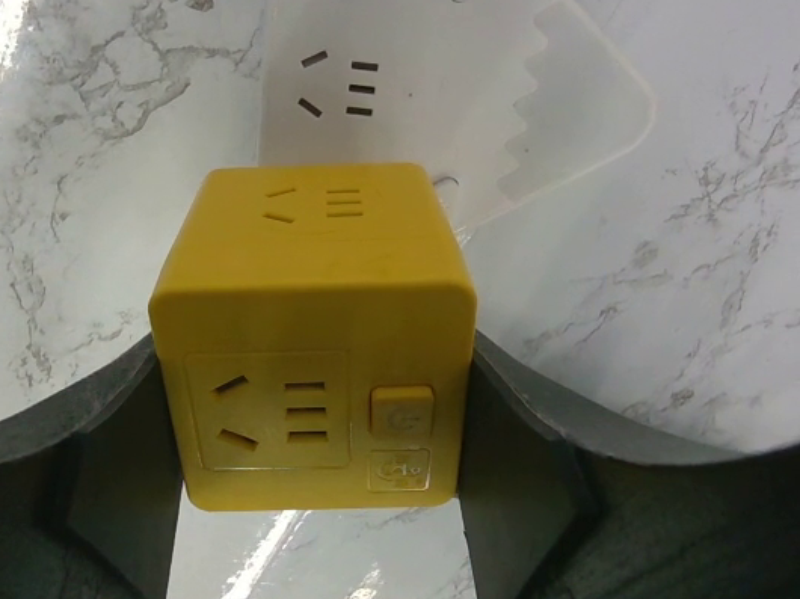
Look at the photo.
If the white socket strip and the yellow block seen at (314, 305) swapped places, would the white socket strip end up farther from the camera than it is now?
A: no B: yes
A
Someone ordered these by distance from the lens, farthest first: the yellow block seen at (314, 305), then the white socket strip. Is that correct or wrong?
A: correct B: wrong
B
